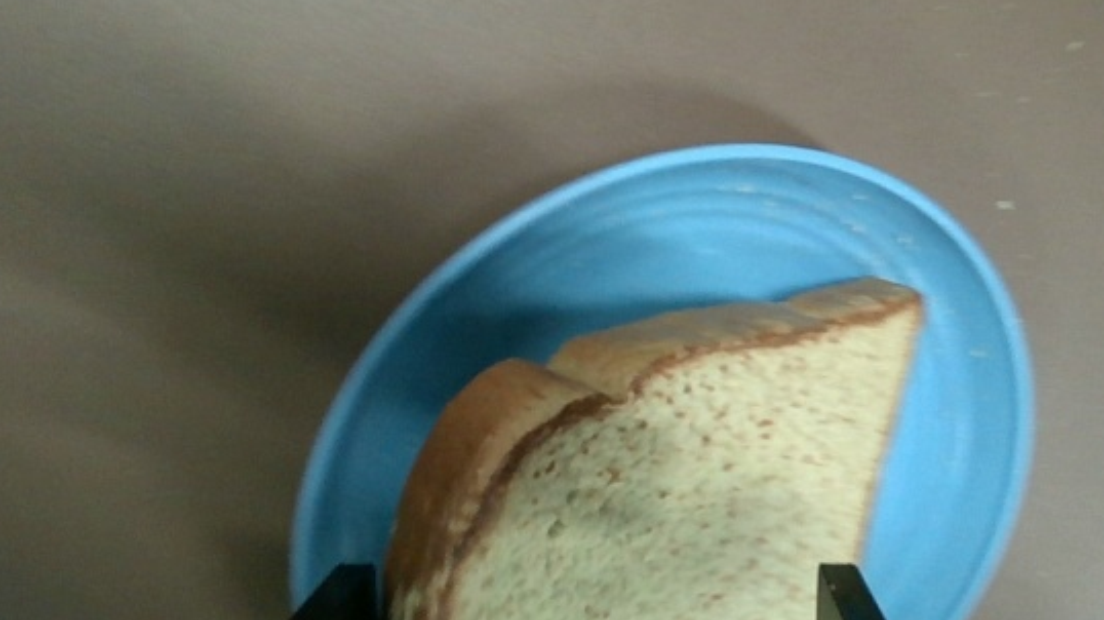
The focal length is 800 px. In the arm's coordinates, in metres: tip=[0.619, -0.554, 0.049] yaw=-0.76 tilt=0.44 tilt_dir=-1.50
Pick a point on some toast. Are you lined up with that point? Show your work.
Toast: pixel (663, 540)
Spot straight below the gripper: (599, 584)
Offset right in the image ≈ 0.015 m
Offset up in the image ≈ 0.007 m
Image right, in the arm's axes = (cos(yaw), sin(yaw)) = (cos(-0.76), sin(-0.76)) = (0.725, -0.689)
Image up, in the arm's axes = (-sin(yaw), cos(yaw)) = (0.689, 0.725)
Move = offset right × image right + offset up × image up = 0.015 × (0.725, -0.689) + 0.007 × (0.689, 0.725) = (0.016, -0.005) m
Target = tip + move = (0.619, -0.554) + (0.016, -0.005) = (0.635, -0.559) m
Length of the move = √(0.016² + (-0.005)²) = 0.017 m
Lined up (within 0.02 m)? 0.017 < 0.02, so yes
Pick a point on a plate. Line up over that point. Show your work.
Plate: pixel (949, 399)
Spot straight below the gripper: (599, 584)
Offset right in the image ≈ 0.116 m
Offset up in the image ≈ 0.000 m
Image right, in the arm's axes = (cos(yaw), sin(yaw)) = (cos(-0.76), sin(-0.76)) = (0.725, -0.689)
Image up, in the arm's axes = (-sin(yaw), cos(yaw)) = (0.689, 0.725)
Move = offset right × image right + offset up × image up = 0.116 × (0.725, -0.689) + 0.000 × (0.689, 0.725) = (0.084, -0.080) m
Target = tip + move = (0.619, -0.554) + (0.084, -0.080) = (0.703, -0.634) m
Length of the move = √(0.084² + (-0.080)²) = 0.116 m
Lined up to begin with (within 0.02 m)? 0.116 ≥ 0.02, so no
